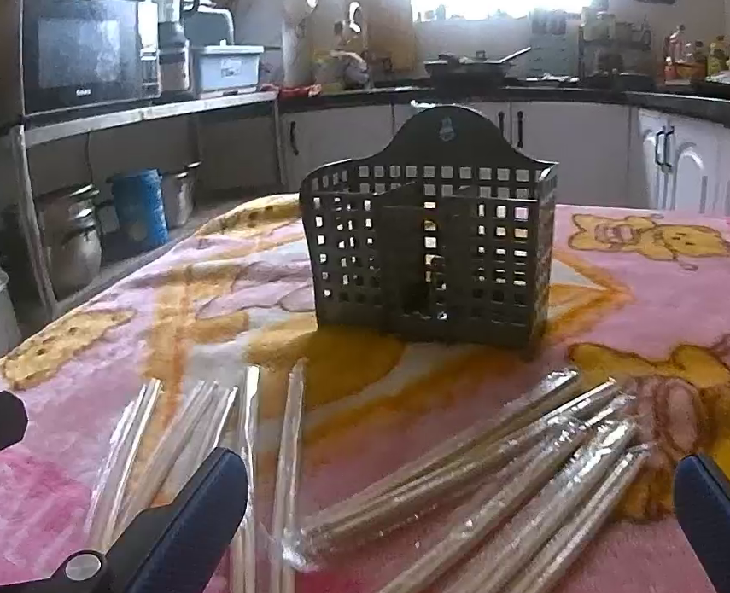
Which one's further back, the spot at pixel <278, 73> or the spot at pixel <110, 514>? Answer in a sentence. Between the spot at pixel <278, 73> and the spot at pixel <110, 514>, the one lying at greater depth is the spot at pixel <278, 73>.
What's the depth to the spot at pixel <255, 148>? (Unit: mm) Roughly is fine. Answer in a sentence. The camera sees the spot at pixel <255, 148> at a depth of 1900 mm.
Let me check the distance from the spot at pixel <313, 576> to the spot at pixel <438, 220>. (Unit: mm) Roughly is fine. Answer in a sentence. The straight-line distance between the spot at pixel <313, 576> and the spot at pixel <438, 220> is 225 mm.
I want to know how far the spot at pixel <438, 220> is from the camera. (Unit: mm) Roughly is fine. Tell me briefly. The depth of the spot at pixel <438, 220> is 332 mm.
